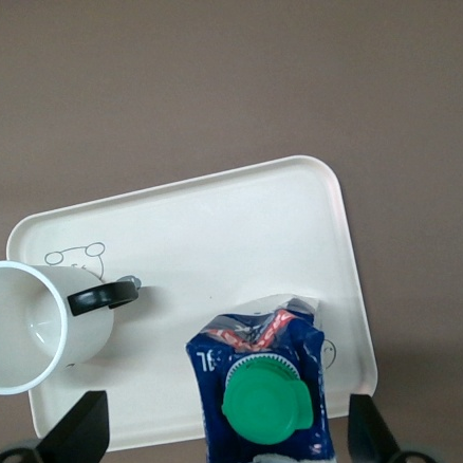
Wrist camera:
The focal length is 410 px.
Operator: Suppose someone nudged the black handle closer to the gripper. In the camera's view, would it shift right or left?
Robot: right
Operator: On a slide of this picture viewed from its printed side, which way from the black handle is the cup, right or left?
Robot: left
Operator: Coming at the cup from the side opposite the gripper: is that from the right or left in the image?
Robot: left
